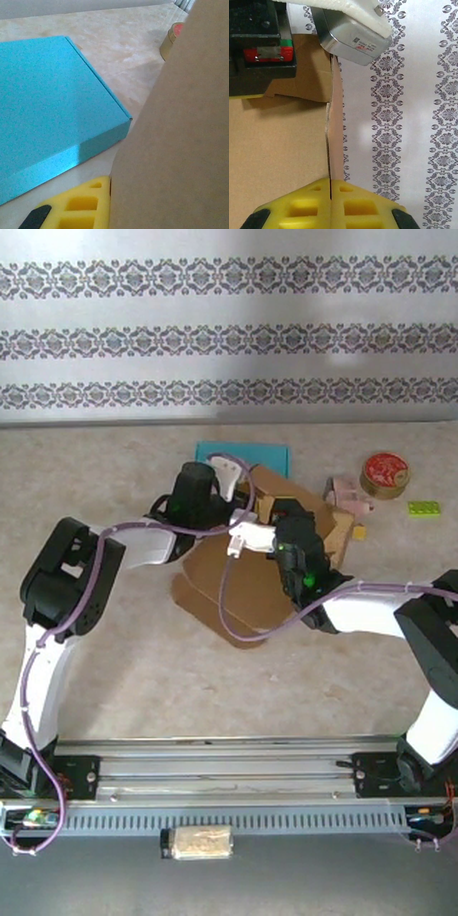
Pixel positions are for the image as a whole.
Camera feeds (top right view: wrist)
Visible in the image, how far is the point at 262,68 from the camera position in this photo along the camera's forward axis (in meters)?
0.079

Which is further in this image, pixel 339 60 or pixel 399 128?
pixel 399 128

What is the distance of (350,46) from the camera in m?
0.109

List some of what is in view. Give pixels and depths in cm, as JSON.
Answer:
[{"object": "paper box", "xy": [246, 144], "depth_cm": 15.3}, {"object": "red sticker", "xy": [267, 53], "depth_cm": 7.7}, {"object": "silver plate", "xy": [359, 43], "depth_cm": 10.9}]

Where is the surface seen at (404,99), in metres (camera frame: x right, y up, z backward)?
(0.135, 0.033, -0.437)

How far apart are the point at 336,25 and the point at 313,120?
0.078 metres

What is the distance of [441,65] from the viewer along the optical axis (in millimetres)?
402

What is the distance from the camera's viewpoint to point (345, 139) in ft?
1.610

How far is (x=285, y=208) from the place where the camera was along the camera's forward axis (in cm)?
6.4

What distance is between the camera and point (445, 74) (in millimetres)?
408

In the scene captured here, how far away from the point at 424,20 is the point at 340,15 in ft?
1.138

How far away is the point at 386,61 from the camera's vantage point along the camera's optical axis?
413 mm

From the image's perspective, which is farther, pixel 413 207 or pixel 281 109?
pixel 413 207

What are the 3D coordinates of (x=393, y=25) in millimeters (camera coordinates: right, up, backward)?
(98, 176, -387)

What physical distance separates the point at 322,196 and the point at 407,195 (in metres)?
0.525

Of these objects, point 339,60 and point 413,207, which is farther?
point 413,207

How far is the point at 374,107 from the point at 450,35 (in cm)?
20.3

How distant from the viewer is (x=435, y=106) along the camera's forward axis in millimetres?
434
